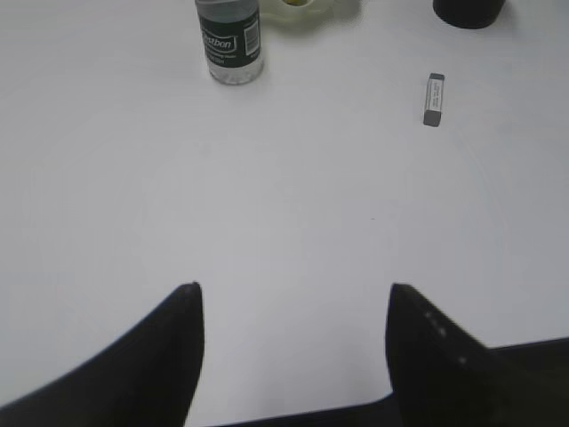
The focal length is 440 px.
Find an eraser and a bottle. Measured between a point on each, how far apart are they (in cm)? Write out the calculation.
Eraser: at (433, 106), depth: about 43.6 cm
Bottle: at (228, 21), depth: about 39.8 cm
Offset across the image: about 21.0 cm
Depth offset = 43.6 - 39.8 = 3.8 cm
Straight-line distance = sqrt(offset across the image^2 + depth offset^2) = sqrt(21.0^2 + 3.8^2) = 21.3 cm
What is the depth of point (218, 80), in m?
0.465
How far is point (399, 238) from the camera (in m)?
0.370
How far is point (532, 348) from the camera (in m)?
0.325
